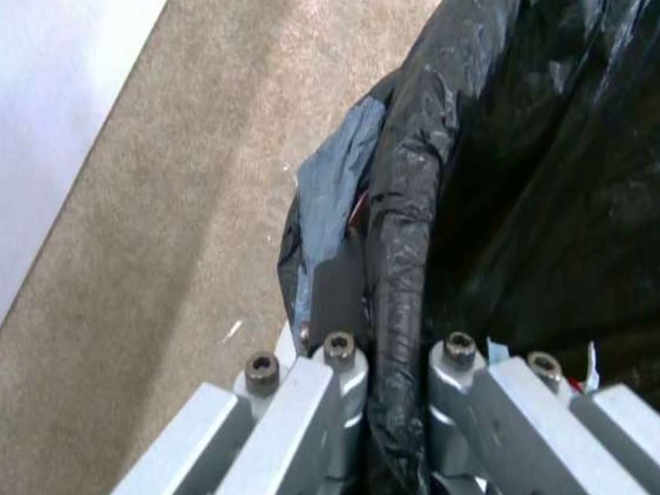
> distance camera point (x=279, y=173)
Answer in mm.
Around 500 millimetres.
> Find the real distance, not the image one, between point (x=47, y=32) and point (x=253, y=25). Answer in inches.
Best guess: 11.9 inches.
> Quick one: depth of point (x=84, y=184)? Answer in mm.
Estimated at 431 millimetres.
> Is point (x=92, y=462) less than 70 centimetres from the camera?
yep
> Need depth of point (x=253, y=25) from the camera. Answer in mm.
It's 550 millimetres away.
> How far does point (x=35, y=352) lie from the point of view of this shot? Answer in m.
Close to 0.379 metres.
